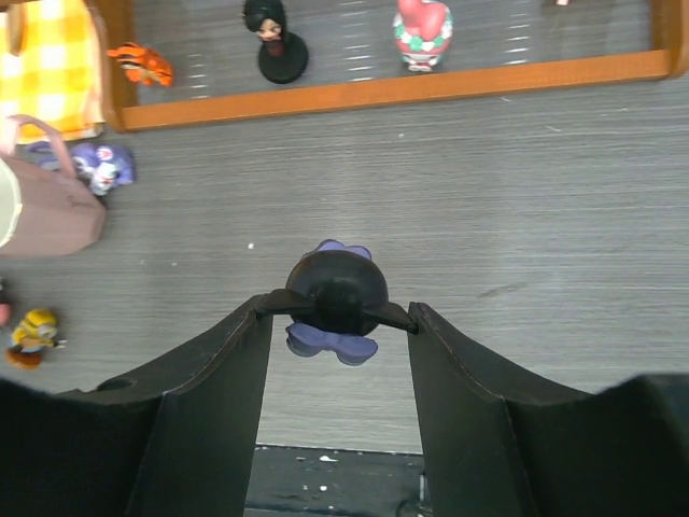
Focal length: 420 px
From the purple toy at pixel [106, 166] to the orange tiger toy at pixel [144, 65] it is 10cm.
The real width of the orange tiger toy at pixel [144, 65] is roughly 3cm.
